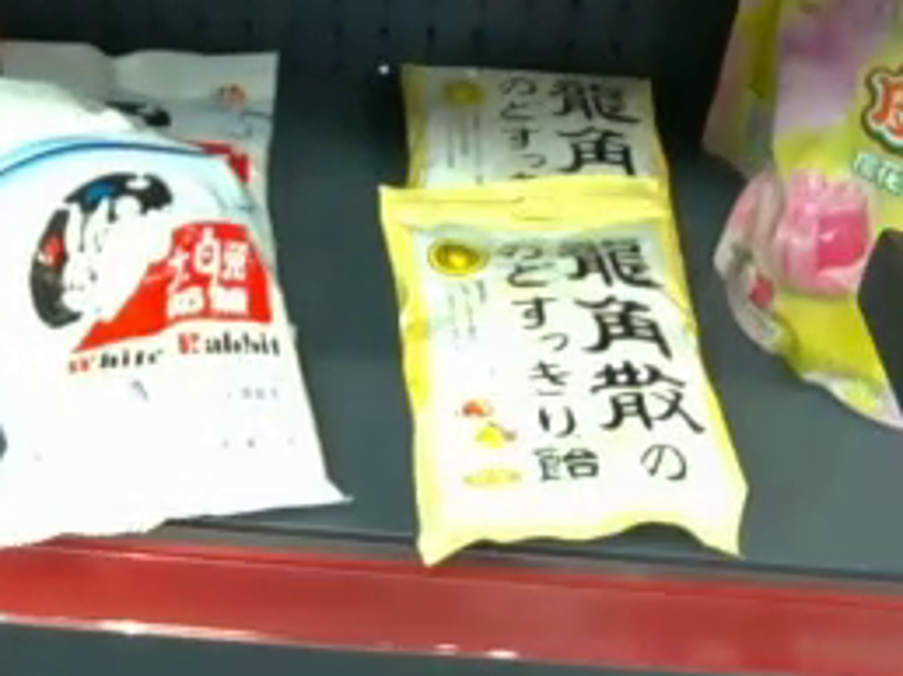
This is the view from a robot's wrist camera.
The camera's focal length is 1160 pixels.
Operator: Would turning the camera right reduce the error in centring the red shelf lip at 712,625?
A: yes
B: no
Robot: A
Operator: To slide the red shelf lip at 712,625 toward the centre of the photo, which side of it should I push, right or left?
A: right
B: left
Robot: A
